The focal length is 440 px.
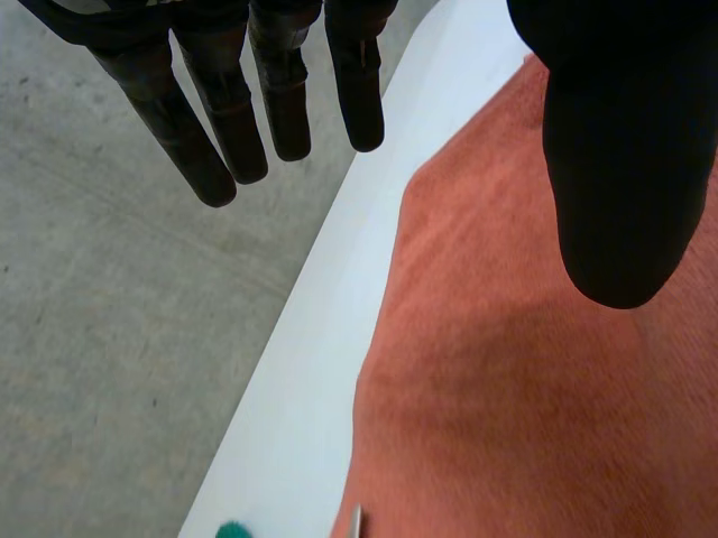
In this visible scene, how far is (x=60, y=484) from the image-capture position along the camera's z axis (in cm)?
53.7

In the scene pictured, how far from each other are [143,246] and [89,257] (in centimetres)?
6.8

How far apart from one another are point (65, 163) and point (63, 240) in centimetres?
10.5

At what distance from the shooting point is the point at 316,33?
2.518 ft

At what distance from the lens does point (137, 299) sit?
611 millimetres

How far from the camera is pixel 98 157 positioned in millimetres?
606

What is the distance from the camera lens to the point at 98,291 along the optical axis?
58.9 cm

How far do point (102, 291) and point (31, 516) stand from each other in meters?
0.273

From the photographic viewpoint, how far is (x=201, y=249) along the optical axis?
0.660 m

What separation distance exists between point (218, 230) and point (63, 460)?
1.181 ft

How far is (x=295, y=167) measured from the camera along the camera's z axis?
73.4 centimetres

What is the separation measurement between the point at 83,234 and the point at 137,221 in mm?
69

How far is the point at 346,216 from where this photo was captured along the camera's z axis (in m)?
0.645

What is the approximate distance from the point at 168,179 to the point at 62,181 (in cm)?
13.3

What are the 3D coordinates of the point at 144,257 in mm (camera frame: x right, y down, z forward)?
(-306, -22, 622)

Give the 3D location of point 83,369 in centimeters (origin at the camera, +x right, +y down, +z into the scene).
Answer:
(-36.0, 12.6, 56.9)

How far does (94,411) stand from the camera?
1.869 feet

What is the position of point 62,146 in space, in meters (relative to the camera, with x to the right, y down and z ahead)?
(-0.400, -0.170, 0.587)
